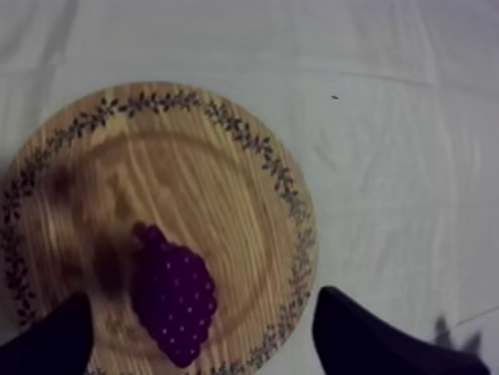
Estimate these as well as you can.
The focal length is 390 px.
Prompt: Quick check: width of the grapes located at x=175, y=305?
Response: Best guess: 3.5 inches.

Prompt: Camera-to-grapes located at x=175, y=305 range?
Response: Depth: 14.2 inches.

